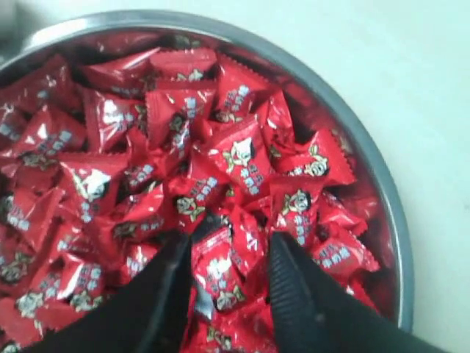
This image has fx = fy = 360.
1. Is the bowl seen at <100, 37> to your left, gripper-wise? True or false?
true
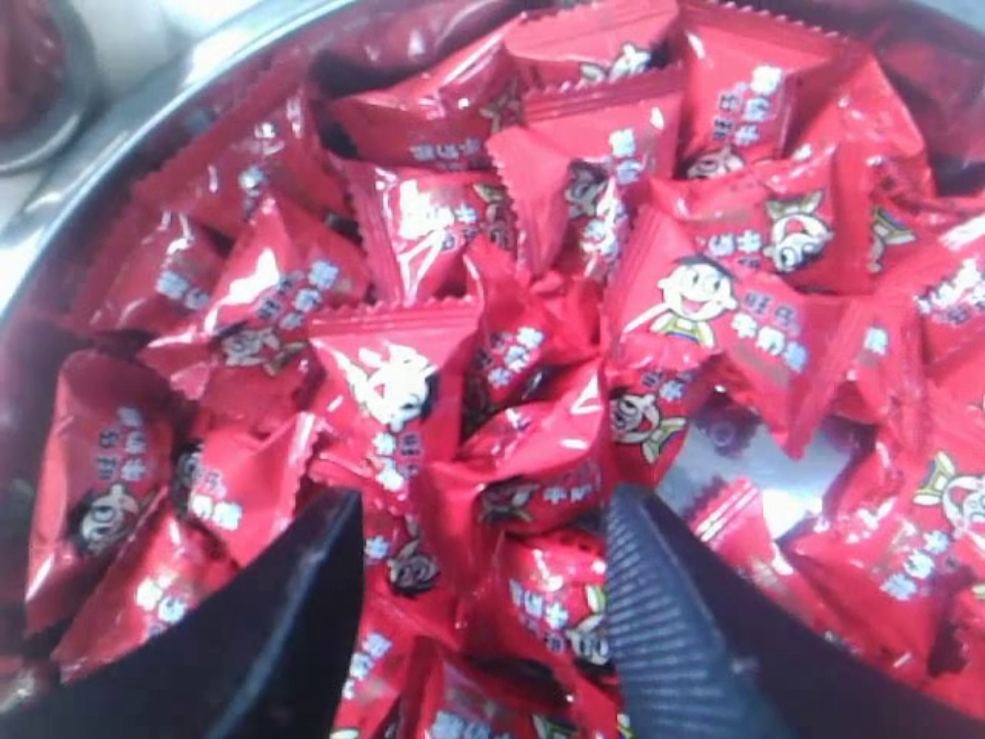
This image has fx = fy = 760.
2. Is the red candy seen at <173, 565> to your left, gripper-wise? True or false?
true
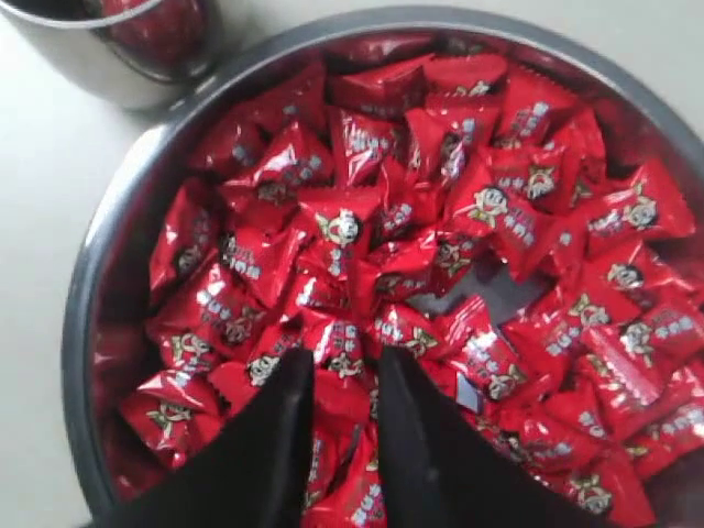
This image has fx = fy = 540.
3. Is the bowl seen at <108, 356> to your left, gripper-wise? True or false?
true
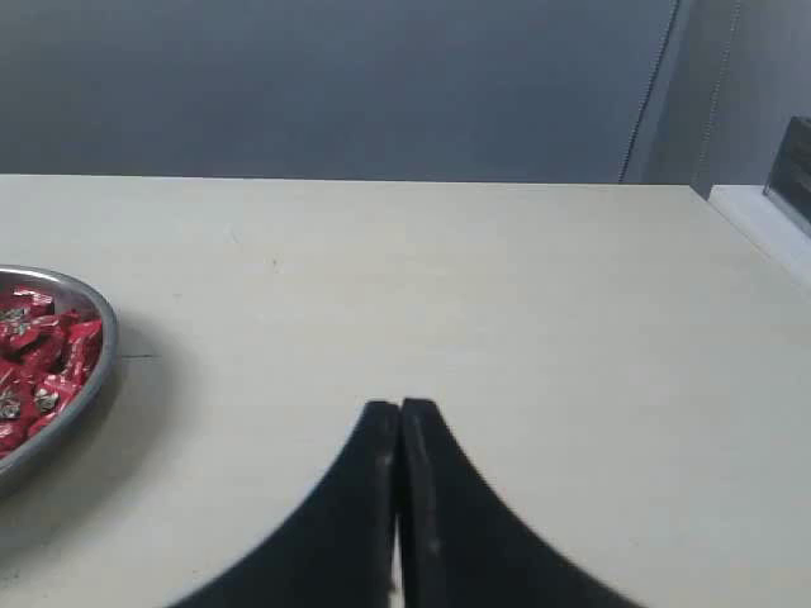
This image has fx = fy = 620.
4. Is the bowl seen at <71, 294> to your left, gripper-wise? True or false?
true
